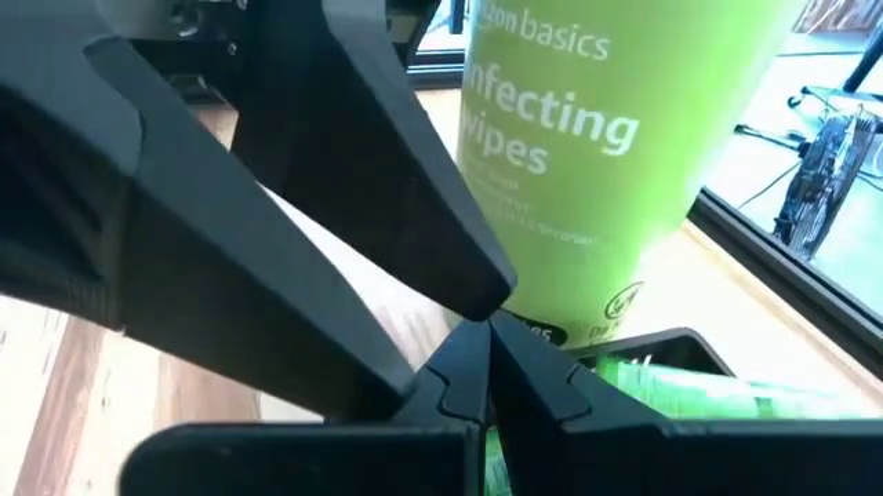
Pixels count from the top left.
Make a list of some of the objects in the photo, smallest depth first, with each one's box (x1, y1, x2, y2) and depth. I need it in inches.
1. green disinfecting wipes canister: [458, 0, 806, 349], 5.1 in
2. black plastic tray: [568, 328, 734, 376], 7.2 in

